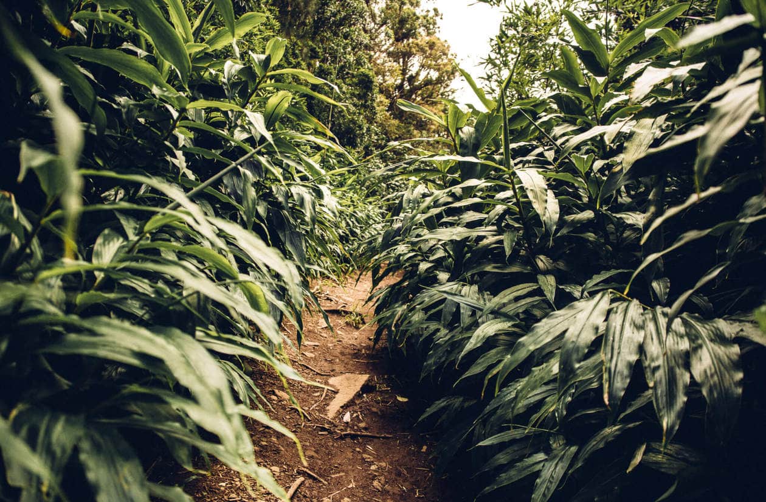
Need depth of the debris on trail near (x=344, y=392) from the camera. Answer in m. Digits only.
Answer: 2.03
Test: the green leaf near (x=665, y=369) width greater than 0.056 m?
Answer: Yep.
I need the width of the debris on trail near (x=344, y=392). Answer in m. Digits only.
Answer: 0.14
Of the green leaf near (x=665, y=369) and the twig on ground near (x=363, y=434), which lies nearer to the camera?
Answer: green leaf
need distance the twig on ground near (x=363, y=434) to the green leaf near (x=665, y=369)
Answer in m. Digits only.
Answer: 1.23
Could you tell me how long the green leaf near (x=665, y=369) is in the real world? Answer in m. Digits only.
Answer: 0.25
